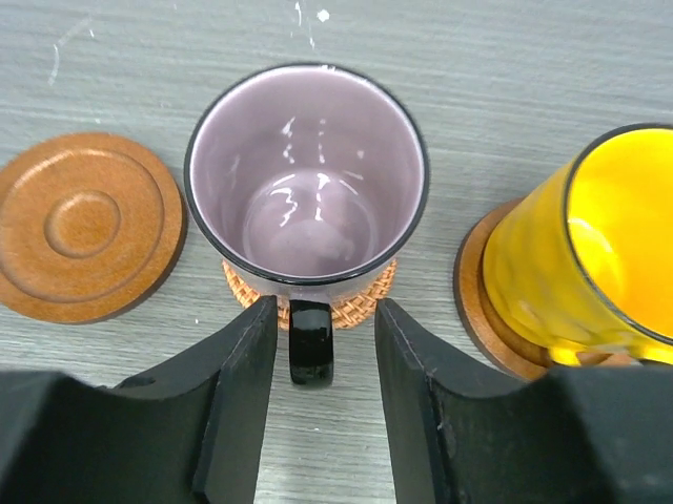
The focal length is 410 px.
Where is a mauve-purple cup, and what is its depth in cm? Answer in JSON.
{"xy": [307, 173], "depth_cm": 21.6}
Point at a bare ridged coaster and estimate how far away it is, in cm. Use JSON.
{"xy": [79, 226], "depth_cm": 22.6}
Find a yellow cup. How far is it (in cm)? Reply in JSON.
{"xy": [593, 252], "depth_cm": 22.2}
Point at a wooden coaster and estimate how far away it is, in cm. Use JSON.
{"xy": [478, 305], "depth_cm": 22.2}
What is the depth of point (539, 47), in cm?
28.6
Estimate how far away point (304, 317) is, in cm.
14.2
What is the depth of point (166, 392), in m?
0.065
